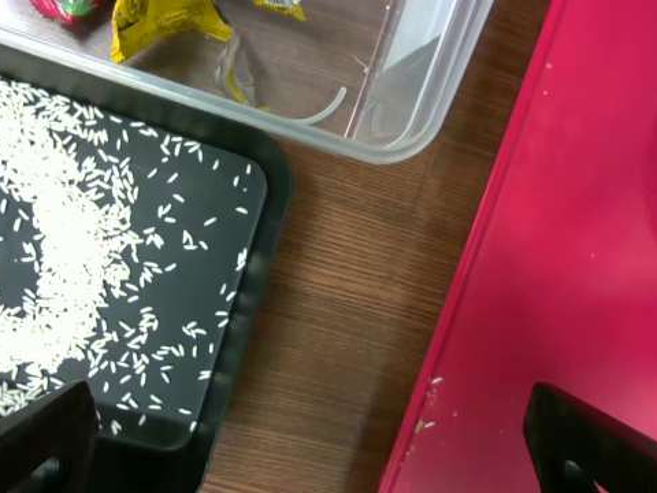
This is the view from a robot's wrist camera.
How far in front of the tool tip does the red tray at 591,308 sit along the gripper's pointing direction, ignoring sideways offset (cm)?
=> 14.9 cm
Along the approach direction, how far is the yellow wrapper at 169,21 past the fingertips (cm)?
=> 14.0 cm
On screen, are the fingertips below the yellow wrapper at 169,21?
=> yes
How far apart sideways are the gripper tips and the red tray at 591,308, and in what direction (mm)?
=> right by 165 mm
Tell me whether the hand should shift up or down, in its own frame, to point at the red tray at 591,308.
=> down
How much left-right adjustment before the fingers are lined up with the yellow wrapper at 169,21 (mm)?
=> left by 61 mm
